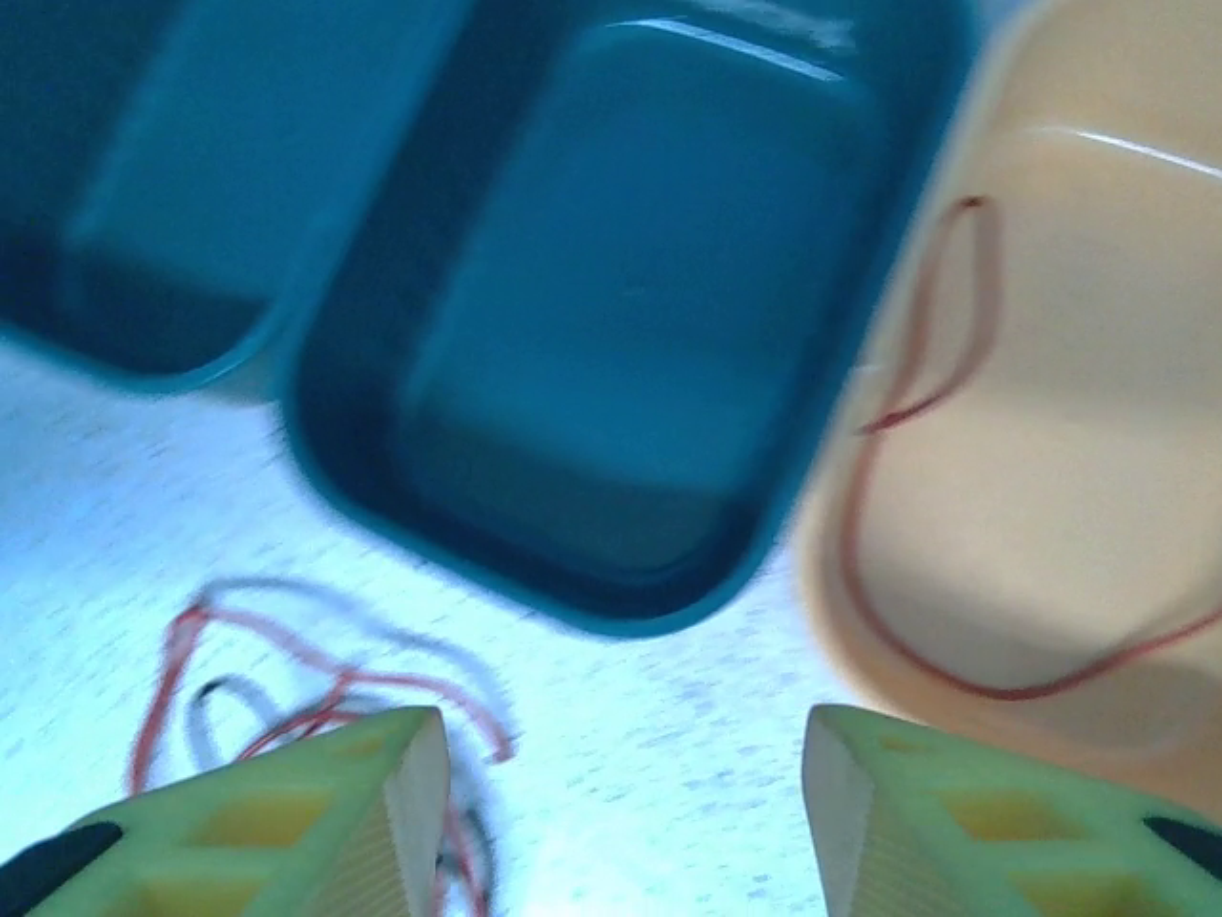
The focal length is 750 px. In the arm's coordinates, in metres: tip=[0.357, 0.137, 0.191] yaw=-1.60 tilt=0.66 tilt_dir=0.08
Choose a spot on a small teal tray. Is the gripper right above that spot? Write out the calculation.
Small teal tray: pixel (583, 335)
Going straight down, the gripper lands at: (665, 661)
Gap right in the image ≈ -0.030 m
Gap up in the image ≈ 0.122 m
Image right, in the arm's axes = (cos(yaw), sin(yaw)) = (cos(-1.60), sin(-1.60)) = (-0.029, -1.000)
Image up, in the arm's axes = (-sin(yaw), cos(yaw)) = (1.000, -0.029)
Move = gap right * image right + gap up * image up = -0.030 * (-0.029, -1.000) + 0.122 * (1.000, -0.029) = (0.123, 0.026) m
Goal = tip + move = (0.357, 0.137) + (0.123, 0.026) = (0.480, 0.163) m
Length of the move = sqrt(0.123^2 + 0.026^2) = 0.126 m
Lined up (within 0.02 m)? 0.126 >= 0.02, so no
